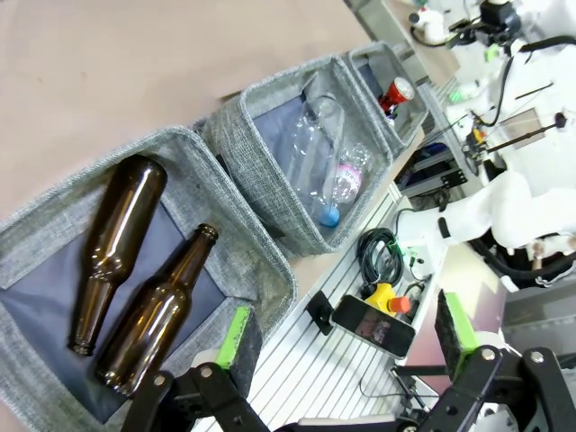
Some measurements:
(1) Of the surface at (121, 207) and the surface at (528, 201), which lies nearer to the camera?
Solution: The surface at (121, 207), I think.
(2) Which one is deeper in the image, the surface at (152, 42) or the surface at (63, 82)?
Solution: Probably the surface at (152, 42).
(3) what's the gap in depth from the surface at (88, 193) to the surface at (211, 266)
Solution: by 7.7 cm
(4) Quick one: depth of the surface at (158, 23)?
Solution: 39.9 cm from the camera.
